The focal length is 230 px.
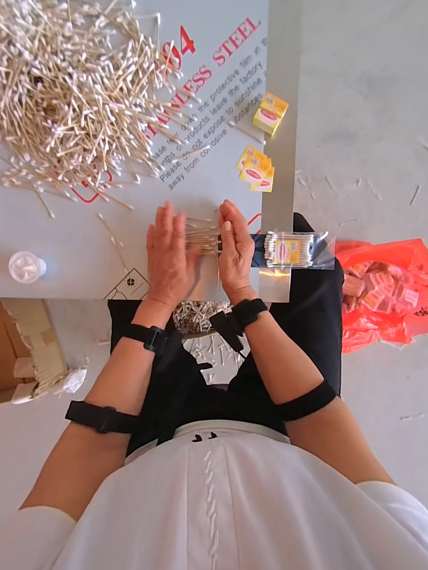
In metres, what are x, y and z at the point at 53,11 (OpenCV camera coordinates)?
(-0.256, -0.437, 0.367)

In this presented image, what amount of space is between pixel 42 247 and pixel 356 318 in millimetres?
759

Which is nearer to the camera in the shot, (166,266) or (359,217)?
(166,266)

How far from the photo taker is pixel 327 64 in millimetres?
784

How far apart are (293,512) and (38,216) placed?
1.764ft

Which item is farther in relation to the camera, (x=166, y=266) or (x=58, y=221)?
(x=58, y=221)

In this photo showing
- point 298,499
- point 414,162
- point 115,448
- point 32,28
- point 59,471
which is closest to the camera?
point 298,499

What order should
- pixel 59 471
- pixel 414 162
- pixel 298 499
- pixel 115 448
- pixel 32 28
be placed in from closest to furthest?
pixel 298 499 → pixel 59 471 → pixel 115 448 → pixel 32 28 → pixel 414 162

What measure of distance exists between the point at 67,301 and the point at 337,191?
1.09 m

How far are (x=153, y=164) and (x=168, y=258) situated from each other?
0.18 metres

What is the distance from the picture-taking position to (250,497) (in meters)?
0.18

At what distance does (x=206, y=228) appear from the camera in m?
0.41

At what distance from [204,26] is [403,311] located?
90.6cm

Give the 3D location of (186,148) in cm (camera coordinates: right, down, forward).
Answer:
(-4.8, -24.0, 40.5)

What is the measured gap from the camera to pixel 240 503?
0.586 feet

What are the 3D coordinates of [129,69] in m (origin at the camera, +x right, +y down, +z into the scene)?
(-0.136, -0.351, 0.373)

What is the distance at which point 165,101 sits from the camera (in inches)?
15.45

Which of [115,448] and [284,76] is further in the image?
[284,76]

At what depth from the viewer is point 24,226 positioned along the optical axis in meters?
0.42

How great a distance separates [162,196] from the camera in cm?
41.0

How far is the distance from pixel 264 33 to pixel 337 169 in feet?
1.90

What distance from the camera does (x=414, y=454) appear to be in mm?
989

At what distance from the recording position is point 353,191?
0.83 meters
